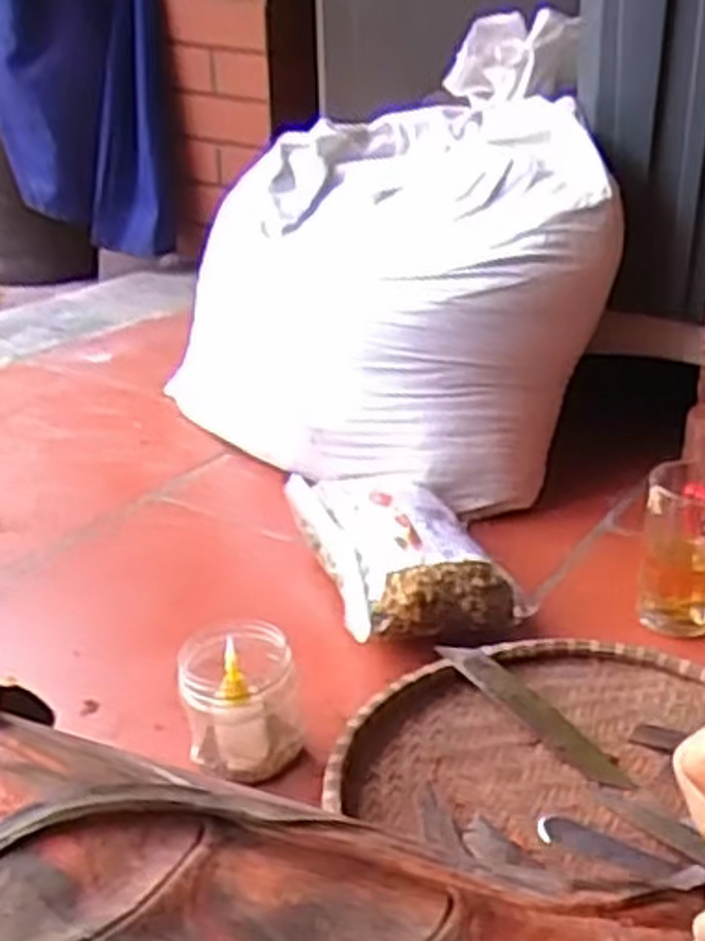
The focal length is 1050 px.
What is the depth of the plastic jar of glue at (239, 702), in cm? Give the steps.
Endpoints: (244, 621), (243, 783)
True span ≈ 10.6 cm
Apparent span = √((244 - 243)² + (783 - 621)²) = 162 px
Depth = focal length · true span / apparent span = 1050 · 10.6 / 162 = 68.7 cm
